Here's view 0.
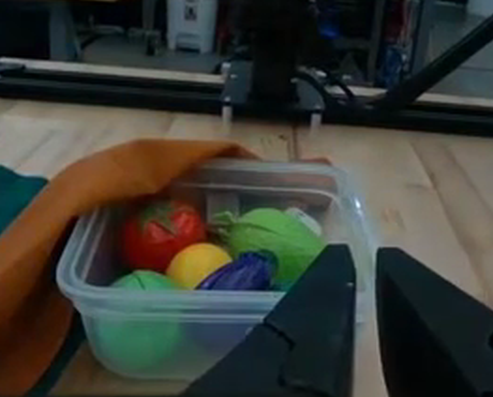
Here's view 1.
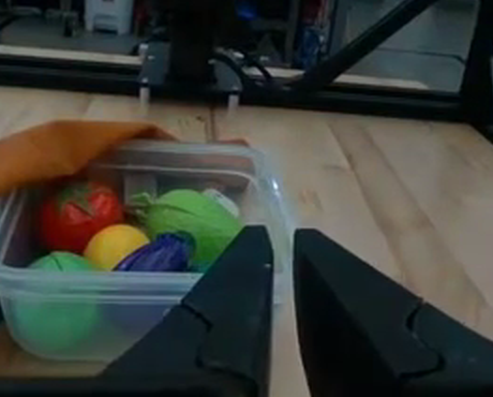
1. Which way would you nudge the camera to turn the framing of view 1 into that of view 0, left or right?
left
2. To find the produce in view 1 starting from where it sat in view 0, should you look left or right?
left
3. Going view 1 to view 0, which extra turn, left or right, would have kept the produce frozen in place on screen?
right
